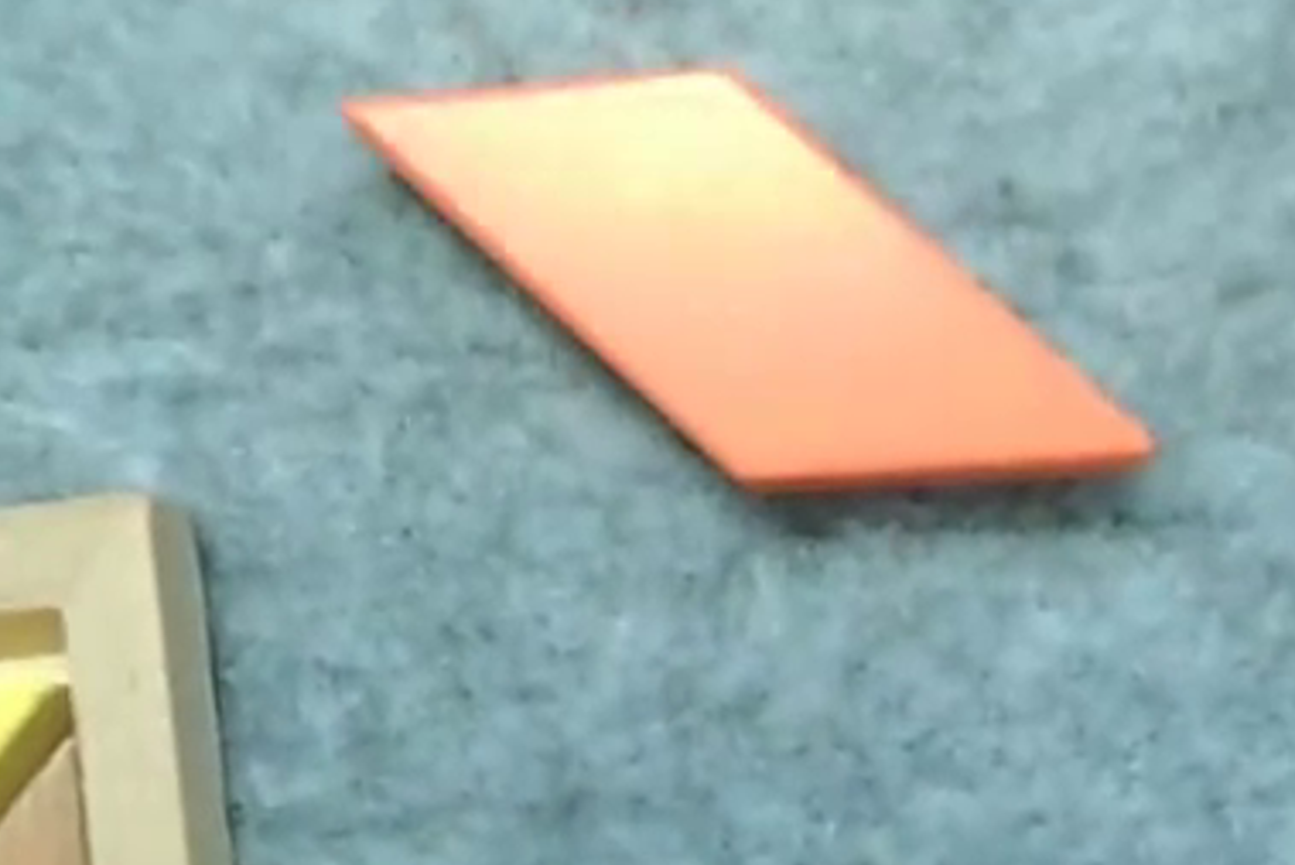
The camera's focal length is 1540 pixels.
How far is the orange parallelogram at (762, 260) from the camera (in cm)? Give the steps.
Real span ≈ 2.6 cm
Endpoints: (642, 398), (843, 169)
Apparent span = √((843 − 642)² + (398 − 169)²) = 305 px
Depth = focal length × real span ÷ apparent span = 1540 × 2.6 ÷ 305 = 13.1 cm
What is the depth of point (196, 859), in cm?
14.0
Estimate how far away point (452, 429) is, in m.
0.143
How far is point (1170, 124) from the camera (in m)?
0.136
